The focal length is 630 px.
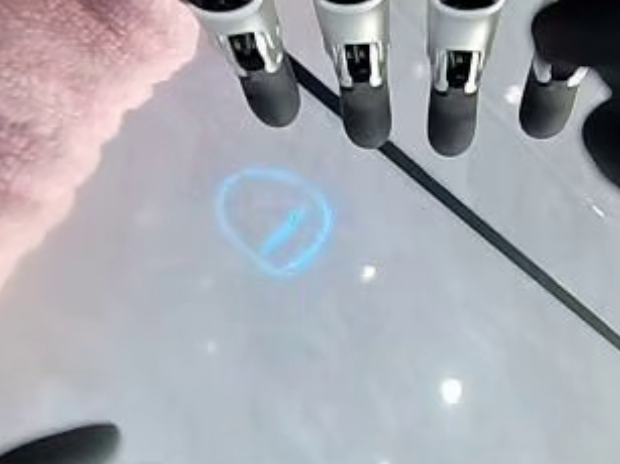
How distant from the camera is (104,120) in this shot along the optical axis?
0.576ft

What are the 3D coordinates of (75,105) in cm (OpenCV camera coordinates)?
(-5.6, -3.1, 17.0)

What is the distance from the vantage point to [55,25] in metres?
0.161

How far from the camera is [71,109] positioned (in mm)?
170

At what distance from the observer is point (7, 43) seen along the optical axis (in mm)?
161

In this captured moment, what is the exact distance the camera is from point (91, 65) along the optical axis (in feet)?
0.544

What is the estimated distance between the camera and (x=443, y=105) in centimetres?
16.1

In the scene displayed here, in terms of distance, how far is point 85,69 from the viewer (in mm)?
166

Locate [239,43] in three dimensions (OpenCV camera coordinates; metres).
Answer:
(-0.015, -0.043, 0.151)

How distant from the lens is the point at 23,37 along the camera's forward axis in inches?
6.32

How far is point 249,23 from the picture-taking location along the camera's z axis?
0.144m

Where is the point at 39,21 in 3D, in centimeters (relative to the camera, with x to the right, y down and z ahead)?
(-6.0, -4.8, 16.0)
